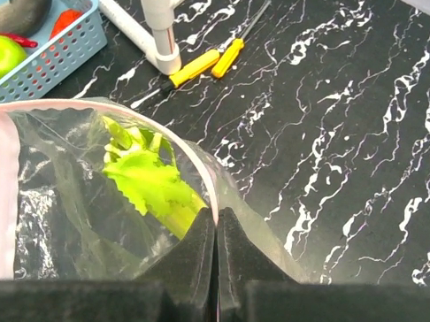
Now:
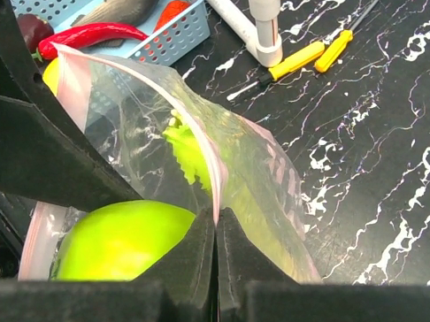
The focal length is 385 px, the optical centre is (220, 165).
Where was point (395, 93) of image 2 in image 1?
[284, 93]
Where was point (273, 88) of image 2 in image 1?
[175, 94]
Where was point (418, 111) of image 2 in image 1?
[305, 108]
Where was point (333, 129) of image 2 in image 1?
[233, 129]
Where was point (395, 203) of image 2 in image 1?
[293, 190]
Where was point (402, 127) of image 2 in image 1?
[293, 123]
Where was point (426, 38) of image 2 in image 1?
[306, 45]
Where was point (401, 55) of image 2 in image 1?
[286, 60]
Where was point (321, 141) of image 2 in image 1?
[224, 140]
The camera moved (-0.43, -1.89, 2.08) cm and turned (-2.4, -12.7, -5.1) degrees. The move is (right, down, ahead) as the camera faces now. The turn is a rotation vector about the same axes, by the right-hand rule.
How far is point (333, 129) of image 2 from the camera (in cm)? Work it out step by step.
In image 1: (233, 129)
Lens distortion: small
Corrected for the turn = (233, 129) rotated by (2.4, 12.7, 5.1) degrees = (325, 116)
Disparity in y = 116 − 129 = -13 px
Pixels from centre = 116 − 165 = -49 px
Depth = (focal length × move down − pixels from centre × move ahead) / disparity = (385 × (-1.89) − (-49) × 2.08) / (-13) = (-727.65 − (-101.92)) / (-13) = -625.73 / (-13) = 48.1 cm
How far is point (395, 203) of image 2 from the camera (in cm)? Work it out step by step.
In image 1: (293, 190)
Lens distortion: small
Corrected for the turn = (293, 190) rotated by (2.4, 12.7, 5.1) degrees = (384, 186)
Disparity in y = 186 − 203 = -17 px
Pixels from centre = 186 − 165 = 21 px
Depth = (focal length × move down − pixels from centre × move ahead) / disparity = (385 × (-1.89) − 21 × 2.08) / (-17) = (-727.65 − 43.68) / (-17) = -771.33 / (-17) = 45.4 cm
